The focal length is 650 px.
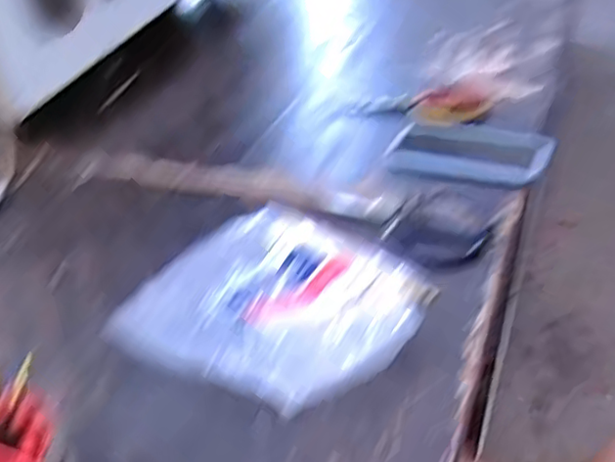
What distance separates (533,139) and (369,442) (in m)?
0.446

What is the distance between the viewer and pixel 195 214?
2.327 feet

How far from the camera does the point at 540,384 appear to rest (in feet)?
3.715

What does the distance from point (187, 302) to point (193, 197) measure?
190 mm

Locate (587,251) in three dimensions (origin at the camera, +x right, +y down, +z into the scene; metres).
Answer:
(0.571, 0.041, 1.320)

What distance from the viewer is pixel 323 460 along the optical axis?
0.450 m

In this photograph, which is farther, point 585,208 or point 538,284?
point 585,208

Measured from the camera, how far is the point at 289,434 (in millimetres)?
466

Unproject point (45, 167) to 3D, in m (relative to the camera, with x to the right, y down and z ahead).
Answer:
(-0.325, -0.078, 0.801)

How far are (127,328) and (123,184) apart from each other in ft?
0.813

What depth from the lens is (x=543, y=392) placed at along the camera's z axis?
1.123m

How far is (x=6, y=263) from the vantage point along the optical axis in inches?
26.60

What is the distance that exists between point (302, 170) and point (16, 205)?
42.7cm

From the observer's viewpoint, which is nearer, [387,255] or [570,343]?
[387,255]

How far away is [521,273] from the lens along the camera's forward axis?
1.260 metres

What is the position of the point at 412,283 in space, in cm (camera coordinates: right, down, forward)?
(9.0, 4.5, 55.8)

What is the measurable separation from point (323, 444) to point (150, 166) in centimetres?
45.1

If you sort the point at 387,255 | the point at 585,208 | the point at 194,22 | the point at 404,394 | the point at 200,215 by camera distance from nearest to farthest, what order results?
the point at 404,394
the point at 387,255
the point at 200,215
the point at 194,22
the point at 585,208

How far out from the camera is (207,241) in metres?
0.660

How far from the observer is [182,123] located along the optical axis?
3.546 feet

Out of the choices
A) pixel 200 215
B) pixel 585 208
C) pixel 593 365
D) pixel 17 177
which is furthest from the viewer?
pixel 585 208

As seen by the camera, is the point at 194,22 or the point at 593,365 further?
the point at 194,22

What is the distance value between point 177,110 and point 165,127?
0.124 feet
